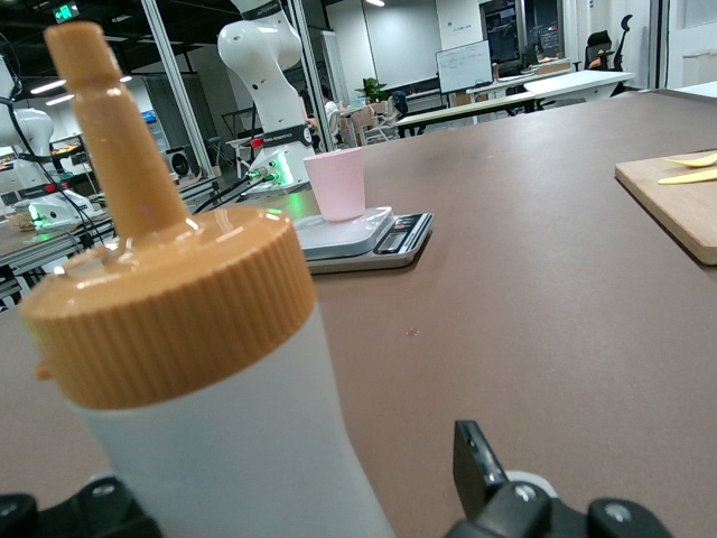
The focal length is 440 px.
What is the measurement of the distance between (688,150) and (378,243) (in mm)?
531

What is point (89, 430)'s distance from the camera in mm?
316

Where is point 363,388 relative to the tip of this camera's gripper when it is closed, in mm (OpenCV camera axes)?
(12, 20, 130)

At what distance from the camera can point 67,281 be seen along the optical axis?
0.232 feet

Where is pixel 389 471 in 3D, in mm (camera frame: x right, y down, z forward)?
(15, 104, 225)

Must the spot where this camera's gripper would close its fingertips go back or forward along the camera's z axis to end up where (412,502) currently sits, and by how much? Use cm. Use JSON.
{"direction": "forward", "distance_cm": 4.1}

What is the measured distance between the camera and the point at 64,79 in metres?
0.069

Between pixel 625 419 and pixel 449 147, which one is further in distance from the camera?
pixel 449 147

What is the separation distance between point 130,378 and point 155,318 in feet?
0.036

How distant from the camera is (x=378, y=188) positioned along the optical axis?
2.890ft

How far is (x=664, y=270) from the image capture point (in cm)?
35.1

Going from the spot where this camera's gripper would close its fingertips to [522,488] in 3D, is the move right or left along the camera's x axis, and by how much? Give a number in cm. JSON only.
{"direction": "right", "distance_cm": 5.0}

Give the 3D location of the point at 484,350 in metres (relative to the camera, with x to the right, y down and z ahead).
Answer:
(0.086, 0.056, 0.304)

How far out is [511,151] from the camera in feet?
3.089

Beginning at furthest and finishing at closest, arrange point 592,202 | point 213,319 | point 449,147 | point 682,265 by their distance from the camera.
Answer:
point 449,147
point 592,202
point 682,265
point 213,319

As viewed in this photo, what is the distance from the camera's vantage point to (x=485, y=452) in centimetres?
12.4

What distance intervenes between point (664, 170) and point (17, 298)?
1620 mm

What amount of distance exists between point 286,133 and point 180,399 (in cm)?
112.0

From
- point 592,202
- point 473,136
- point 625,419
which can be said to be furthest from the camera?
point 473,136

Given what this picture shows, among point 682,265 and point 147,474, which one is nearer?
point 147,474

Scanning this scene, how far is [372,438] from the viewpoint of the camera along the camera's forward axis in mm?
249

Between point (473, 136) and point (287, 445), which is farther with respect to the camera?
point (473, 136)

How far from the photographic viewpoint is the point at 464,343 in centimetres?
31.7

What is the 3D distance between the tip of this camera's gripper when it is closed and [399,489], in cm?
7.5

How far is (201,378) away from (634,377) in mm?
261

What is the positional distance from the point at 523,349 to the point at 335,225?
0.314 meters

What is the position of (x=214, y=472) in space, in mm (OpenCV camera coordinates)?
(-27, 36, 78)
